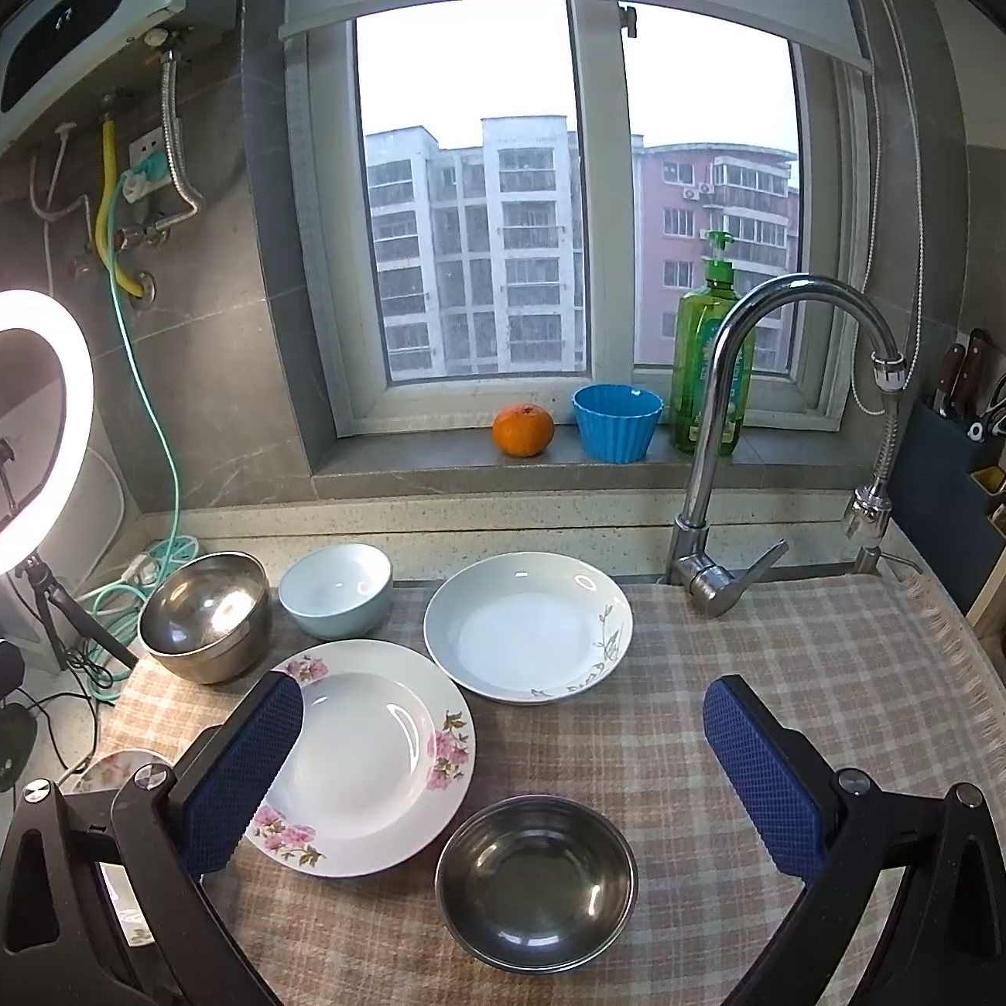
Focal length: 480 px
Q1. The faucet @ (706, 432) should sit in the middle of the final image. Adding canvas is not allowed, only trimming: which side, right or left?
A1. left

Q2. Moving the faucet @ (706, 432) which way, left or right, would make it more off-centre in the picture?
A2. right

